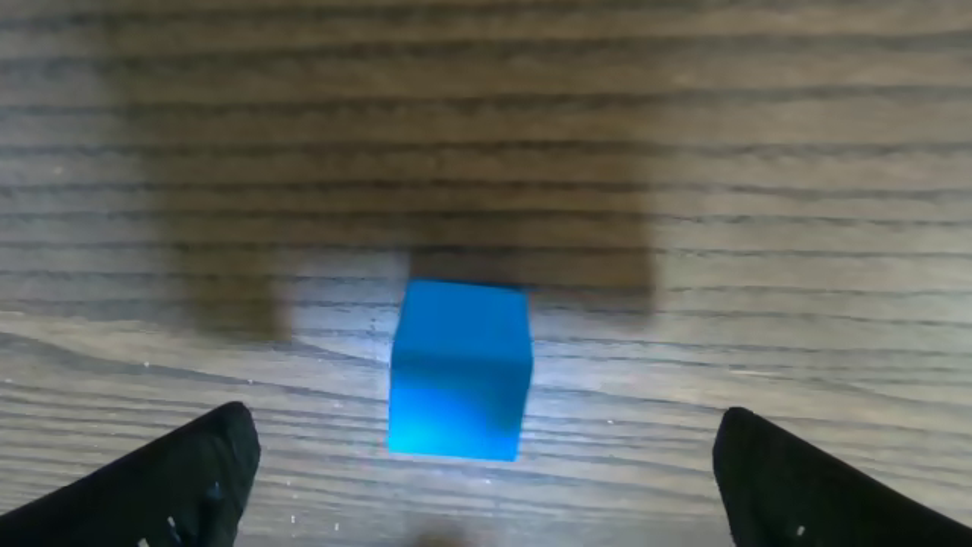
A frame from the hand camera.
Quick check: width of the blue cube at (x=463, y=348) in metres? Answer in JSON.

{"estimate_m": 0.025}

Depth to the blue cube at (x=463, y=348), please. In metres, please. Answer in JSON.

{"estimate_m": 0.092}

